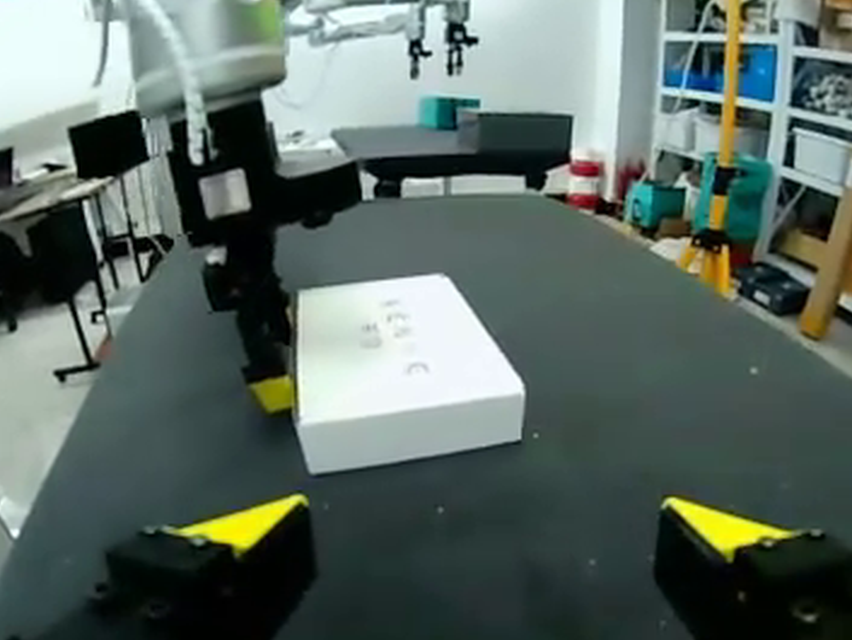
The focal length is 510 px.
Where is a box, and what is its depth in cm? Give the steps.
Location: (404, 380)
Endpoints: (299, 384), (502, 355)
Size in pixels = √((502 − 299)² + (384 − 355)²) = 205 px
True size ≈ 13.9 cm
Distance from the camera = focal length × true size / size in pixels = 510 × 13.9 / 205 = 34.6 cm
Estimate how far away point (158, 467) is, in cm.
28.9
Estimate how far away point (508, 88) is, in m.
3.400
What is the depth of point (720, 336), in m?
0.486
